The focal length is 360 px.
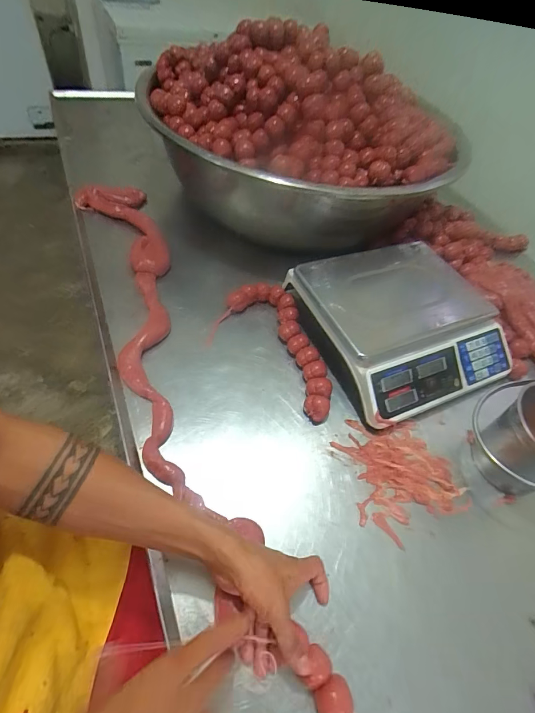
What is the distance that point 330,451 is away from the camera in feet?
1.79

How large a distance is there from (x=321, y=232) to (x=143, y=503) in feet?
2.01

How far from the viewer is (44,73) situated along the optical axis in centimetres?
175.1

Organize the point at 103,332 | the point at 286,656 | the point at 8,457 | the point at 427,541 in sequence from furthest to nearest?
1. the point at 103,332
2. the point at 427,541
3. the point at 286,656
4. the point at 8,457

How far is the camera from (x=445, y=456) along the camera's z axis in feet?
1.85

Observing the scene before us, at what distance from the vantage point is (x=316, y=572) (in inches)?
16.51

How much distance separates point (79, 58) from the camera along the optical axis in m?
1.62

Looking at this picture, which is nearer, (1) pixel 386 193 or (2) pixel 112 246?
(1) pixel 386 193

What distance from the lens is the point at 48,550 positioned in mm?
398

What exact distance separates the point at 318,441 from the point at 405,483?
0.14m

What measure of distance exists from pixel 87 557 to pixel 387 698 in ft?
1.21

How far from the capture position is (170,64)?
2.372 feet

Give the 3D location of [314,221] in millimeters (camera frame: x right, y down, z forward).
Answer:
(94, -268, 708)

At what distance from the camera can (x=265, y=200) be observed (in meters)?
0.67

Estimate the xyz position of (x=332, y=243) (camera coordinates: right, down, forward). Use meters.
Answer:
(0.142, -0.248, 0.778)

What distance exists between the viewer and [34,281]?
5.611ft

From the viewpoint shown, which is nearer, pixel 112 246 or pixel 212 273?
pixel 112 246

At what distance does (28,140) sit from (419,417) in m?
2.21

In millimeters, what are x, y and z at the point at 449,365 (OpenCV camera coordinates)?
(308, 15, 602)

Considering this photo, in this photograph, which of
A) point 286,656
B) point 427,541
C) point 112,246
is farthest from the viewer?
point 112,246

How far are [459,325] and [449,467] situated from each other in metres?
0.24

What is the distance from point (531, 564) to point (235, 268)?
802mm

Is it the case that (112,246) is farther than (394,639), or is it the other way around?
(112,246)
